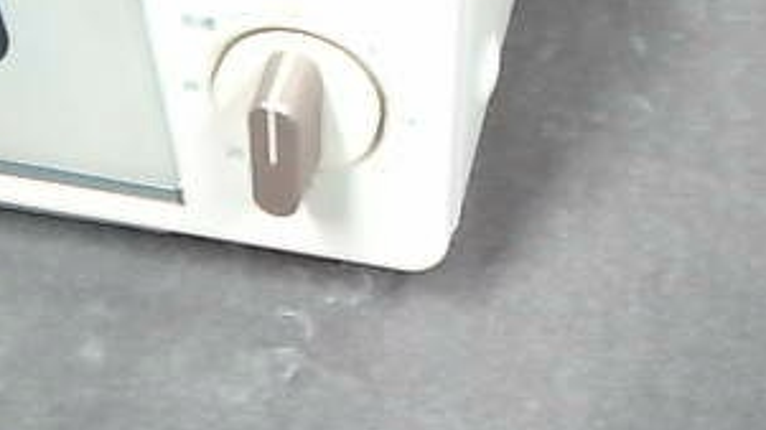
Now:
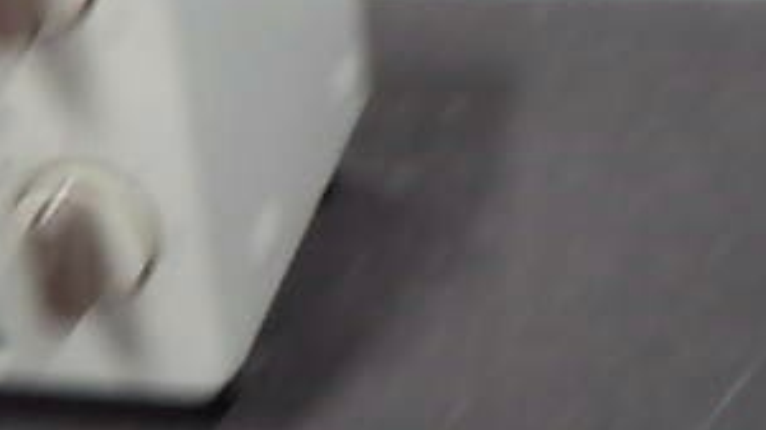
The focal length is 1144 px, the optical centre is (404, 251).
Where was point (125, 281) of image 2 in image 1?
[341, 162]
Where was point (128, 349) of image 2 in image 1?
[331, 218]
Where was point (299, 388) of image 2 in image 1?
[494, 228]
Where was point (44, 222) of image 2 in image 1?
[265, 123]
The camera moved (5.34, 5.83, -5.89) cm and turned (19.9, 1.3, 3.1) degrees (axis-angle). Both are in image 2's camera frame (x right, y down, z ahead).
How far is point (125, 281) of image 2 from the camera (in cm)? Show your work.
Match in image 1: (341, 162)
Lens distortion: small
Corrected for the turn = (341, 162) rotated by (-19.9, -1.3, -3.1) degrees = (318, 572)
Disparity in y = 572 − 281 = 291 px
Pixels from centre = 572 − 251 = 321 px
Depth = (focal length × move down − pixels from centre × move ahead) / disparity = (1144 × 5.83 − 321 × (-5.89)) / 291 = (6669.52 − (-1890.69)) / 291 = 8560.21 / 291 = 29.4 cm
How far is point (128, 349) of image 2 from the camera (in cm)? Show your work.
Match in image 1: (331, 218)
Lens distortion: small
Corrected for the turn = (331, 218) rotated by (-19.9, -1.3, -3.1) degrees = (310, 633)
Disparity in y = 633 − 349 = 284 px
Pixels from centre = 633 − 251 = 382 px
Depth = (focal length × move down − pixels from centre × move ahead) / disparity = (1144 × 5.83 − 382 × (-5.89)) / 284 = (6669.52 − (-2249.98)) / 284 = 8919.5 / 284 = 31.4 cm
